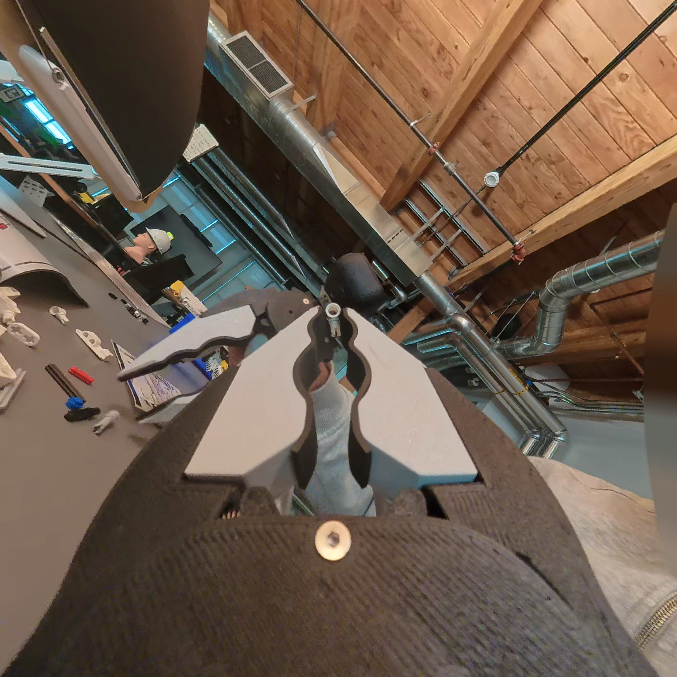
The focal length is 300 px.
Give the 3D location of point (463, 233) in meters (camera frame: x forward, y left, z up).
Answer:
(3.326, -1.393, 1.173)

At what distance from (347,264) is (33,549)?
190 millimetres

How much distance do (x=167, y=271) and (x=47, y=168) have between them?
2207 mm

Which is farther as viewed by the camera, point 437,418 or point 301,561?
point 437,418

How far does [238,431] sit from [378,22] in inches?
141.33

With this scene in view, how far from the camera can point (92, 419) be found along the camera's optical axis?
0.574 ft

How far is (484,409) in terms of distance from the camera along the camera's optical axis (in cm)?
332.7

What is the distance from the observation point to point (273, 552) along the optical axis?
0.159ft

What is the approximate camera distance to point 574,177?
2212 millimetres

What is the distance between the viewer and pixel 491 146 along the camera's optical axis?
250.1cm

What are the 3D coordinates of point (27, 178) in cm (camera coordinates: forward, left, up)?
(195.1, 204.4, 104.7)

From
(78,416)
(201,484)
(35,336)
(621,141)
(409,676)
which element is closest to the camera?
(409,676)

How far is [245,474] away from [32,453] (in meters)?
0.12

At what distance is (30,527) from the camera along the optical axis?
98mm

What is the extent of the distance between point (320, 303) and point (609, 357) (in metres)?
3.29

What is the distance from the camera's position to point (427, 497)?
0.202 feet

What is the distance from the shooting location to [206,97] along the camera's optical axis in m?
4.49

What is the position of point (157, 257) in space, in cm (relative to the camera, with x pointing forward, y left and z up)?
(323.4, 197.7, 87.3)

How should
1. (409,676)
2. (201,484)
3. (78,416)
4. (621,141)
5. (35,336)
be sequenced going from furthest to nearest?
(621,141) → (35,336) → (78,416) → (201,484) → (409,676)

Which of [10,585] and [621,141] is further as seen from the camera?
[621,141]

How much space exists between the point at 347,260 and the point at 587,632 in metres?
0.19

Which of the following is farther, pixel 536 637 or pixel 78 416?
pixel 78 416

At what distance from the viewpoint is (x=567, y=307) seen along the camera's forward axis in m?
2.21
